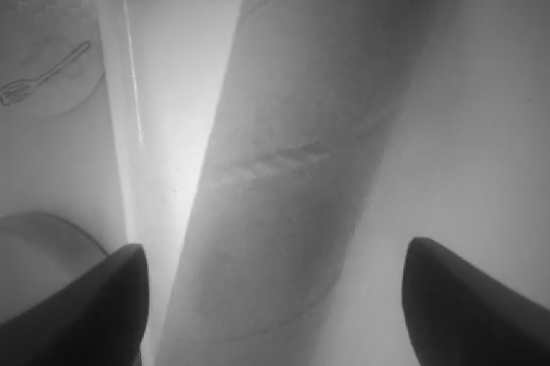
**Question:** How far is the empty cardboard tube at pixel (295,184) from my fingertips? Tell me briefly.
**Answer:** Something like 0.030 metres.

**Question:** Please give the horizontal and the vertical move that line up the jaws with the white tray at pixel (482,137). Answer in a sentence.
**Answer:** It needs 0.061 metres to the right and 0.033 metres up.

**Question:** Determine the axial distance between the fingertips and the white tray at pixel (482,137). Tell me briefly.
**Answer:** Approx. 0.033 metres.

